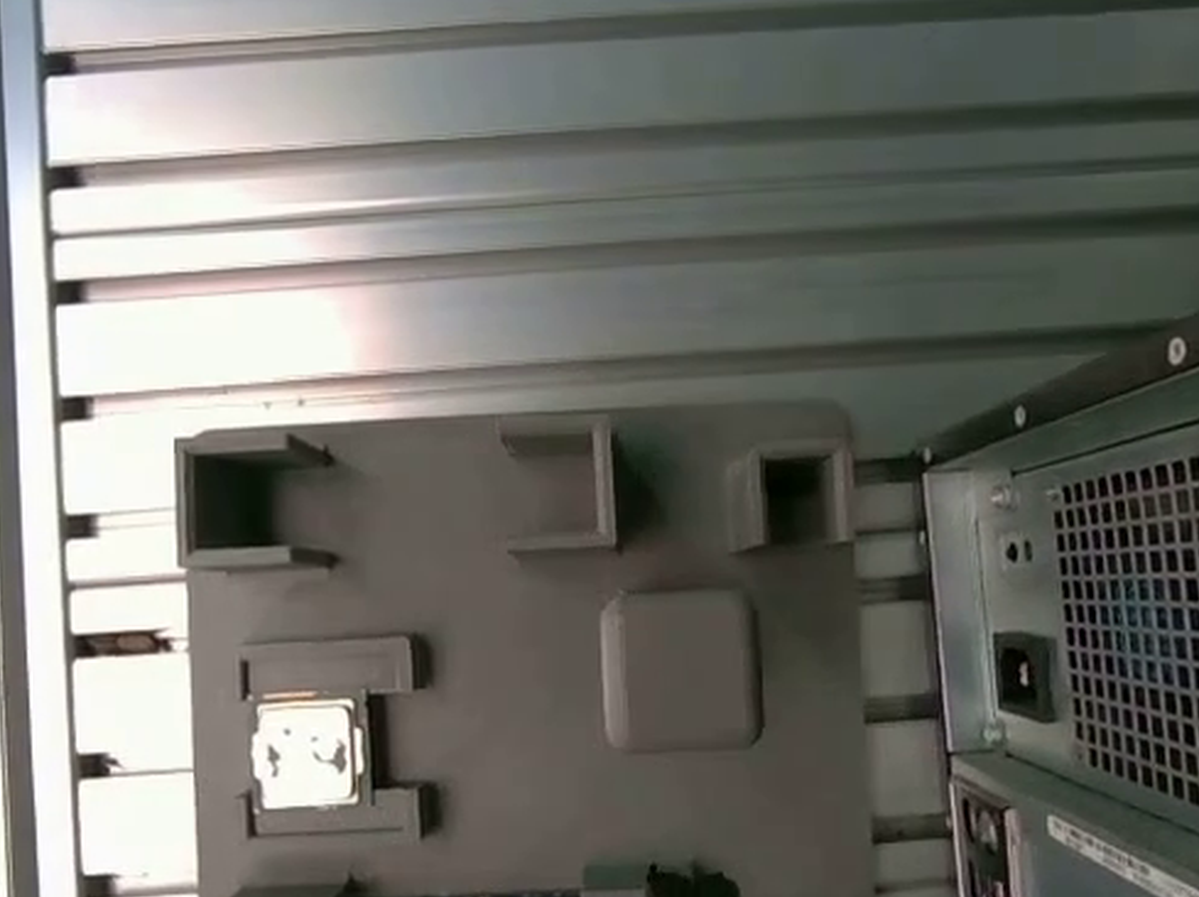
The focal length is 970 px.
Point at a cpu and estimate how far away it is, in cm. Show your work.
Position in the image: (310, 756)
Edge pixels: (252, 758), (367, 750)
Span in pixels = sqrt((367 - 252)^2 + (758 - 750)^2) = 115 px
Real span: about 3.6 cm
Distance from the camera = focal length * real span / span in pixels = 970 * 3.6 / 115 = 30.4 cm
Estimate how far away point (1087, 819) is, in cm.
22.4
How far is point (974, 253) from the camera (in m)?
0.330
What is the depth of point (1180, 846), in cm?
19.6
